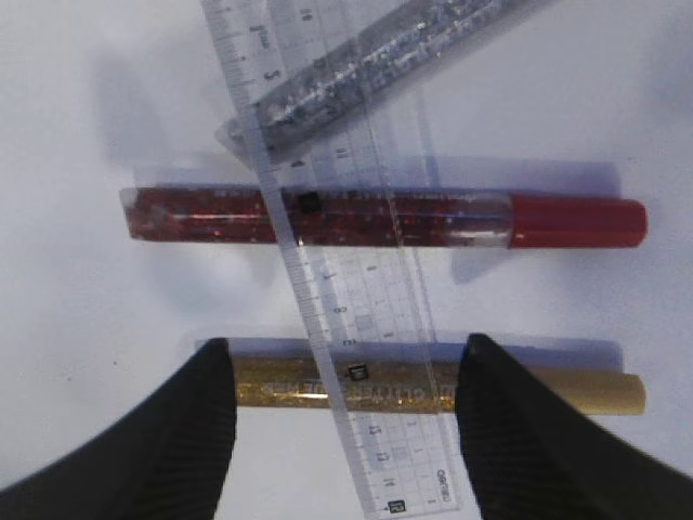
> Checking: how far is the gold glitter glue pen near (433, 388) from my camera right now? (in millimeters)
about 153 mm
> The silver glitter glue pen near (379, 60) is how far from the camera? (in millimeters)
about 120 mm
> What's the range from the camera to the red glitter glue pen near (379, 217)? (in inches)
about 5.2 in
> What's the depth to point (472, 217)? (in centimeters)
about 13.3 cm
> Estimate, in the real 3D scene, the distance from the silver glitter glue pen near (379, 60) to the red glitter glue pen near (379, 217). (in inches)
about 1.5 in
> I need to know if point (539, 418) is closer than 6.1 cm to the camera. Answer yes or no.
no
